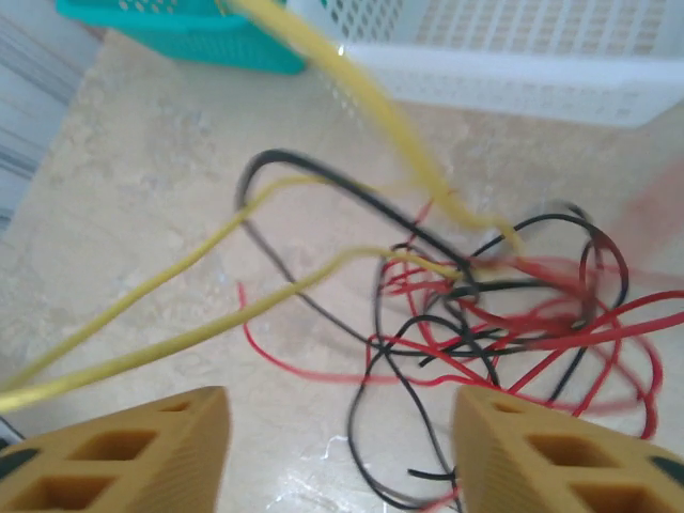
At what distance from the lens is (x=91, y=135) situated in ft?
1.626

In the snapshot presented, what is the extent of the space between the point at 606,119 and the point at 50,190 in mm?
562

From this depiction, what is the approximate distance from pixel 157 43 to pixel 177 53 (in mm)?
31

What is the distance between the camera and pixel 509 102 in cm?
27.2

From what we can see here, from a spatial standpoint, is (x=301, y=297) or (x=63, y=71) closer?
(x=301, y=297)

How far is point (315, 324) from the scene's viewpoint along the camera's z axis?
32.3 cm

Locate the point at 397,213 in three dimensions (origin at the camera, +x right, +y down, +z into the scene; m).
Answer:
(0.044, -0.031, 0.319)

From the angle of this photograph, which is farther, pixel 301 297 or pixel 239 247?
pixel 239 247

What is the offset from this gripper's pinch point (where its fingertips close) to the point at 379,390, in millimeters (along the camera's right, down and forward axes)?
(27, 61, 198)

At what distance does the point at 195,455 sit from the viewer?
7.7cm

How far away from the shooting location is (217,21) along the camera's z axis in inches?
11.87

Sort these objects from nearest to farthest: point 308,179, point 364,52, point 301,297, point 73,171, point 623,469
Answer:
1. point 623,469
2. point 364,52
3. point 301,297
4. point 308,179
5. point 73,171

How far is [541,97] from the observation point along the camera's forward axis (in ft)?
0.823

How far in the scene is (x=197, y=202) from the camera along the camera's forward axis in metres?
0.402

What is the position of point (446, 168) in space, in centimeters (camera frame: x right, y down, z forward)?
(8.1, -6.5, 31.7)

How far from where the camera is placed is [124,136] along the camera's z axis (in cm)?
47.2

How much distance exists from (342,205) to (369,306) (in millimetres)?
86

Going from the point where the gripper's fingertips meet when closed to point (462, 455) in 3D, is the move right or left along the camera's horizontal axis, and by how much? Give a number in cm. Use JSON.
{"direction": "right", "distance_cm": 2.6}

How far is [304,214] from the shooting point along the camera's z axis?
1.160 ft

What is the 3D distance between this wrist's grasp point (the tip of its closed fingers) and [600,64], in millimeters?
194

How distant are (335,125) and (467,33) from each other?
128 millimetres

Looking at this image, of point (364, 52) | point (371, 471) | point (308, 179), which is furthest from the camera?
point (308, 179)

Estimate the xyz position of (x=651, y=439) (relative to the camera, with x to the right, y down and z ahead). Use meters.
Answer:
(0.171, 0.102, 0.230)

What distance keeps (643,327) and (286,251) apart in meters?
0.250

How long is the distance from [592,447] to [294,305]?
277 mm

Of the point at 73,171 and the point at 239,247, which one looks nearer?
the point at 239,247

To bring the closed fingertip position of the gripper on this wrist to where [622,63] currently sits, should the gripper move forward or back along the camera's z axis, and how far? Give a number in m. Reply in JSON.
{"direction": "forward", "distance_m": 0.093}
